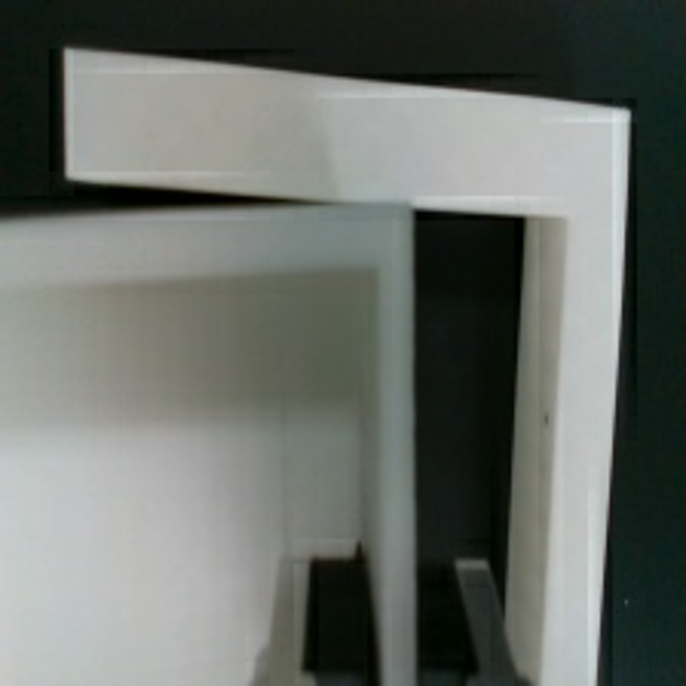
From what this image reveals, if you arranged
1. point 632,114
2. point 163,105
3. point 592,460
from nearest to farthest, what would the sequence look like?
point 163,105
point 592,460
point 632,114

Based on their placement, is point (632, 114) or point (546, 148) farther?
point (632, 114)

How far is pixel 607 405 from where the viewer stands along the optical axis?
0.158m

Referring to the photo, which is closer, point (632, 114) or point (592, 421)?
point (592, 421)

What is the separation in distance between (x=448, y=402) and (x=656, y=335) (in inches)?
3.28

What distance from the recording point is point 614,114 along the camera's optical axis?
153 millimetres

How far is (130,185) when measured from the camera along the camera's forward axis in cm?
14.2

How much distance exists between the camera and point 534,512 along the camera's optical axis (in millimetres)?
170

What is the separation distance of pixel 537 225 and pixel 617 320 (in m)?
0.032

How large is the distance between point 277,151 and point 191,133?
2.5 centimetres

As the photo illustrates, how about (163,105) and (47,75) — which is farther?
(47,75)

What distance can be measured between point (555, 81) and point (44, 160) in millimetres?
181

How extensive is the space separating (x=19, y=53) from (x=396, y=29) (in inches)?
5.03

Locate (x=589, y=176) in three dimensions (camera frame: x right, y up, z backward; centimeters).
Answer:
(7.6, 2.9, -15.3)

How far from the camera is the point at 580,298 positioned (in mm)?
155

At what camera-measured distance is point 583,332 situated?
6.14 inches

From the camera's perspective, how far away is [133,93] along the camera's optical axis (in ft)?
0.453

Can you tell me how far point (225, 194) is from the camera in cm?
13.9

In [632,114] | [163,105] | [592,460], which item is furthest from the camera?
[632,114]

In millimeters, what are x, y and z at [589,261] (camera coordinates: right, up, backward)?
(77, 14, -155)

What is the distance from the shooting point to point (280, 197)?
0.440ft

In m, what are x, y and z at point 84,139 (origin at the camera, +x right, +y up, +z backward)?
(-0.075, 0.032, -0.137)

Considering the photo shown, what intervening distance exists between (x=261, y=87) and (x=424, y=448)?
9.6cm
